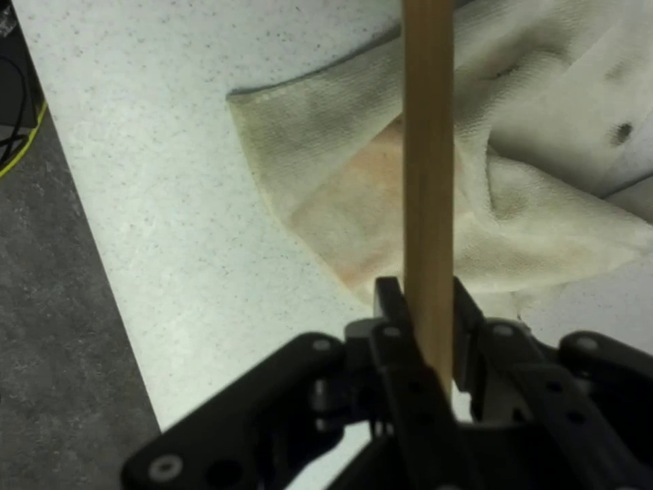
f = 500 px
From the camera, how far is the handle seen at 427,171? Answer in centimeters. Roughly 13.7 cm.
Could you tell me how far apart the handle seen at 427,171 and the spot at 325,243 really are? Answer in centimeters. Roughly 18.6 cm.
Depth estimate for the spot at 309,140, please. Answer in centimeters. Roughly 26.0 cm.
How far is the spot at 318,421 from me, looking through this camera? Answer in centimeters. Roughly 12.2 cm.
